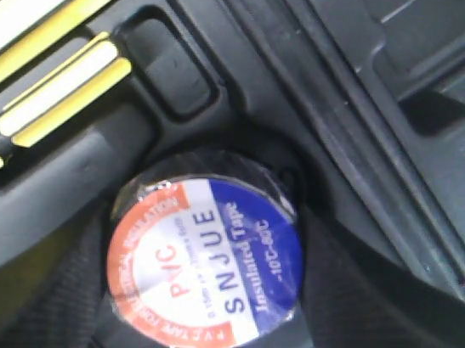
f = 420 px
Query: At what distance from the camera does the black tape roll at [206, 259] appear in inches?
Result: 4.1 inches
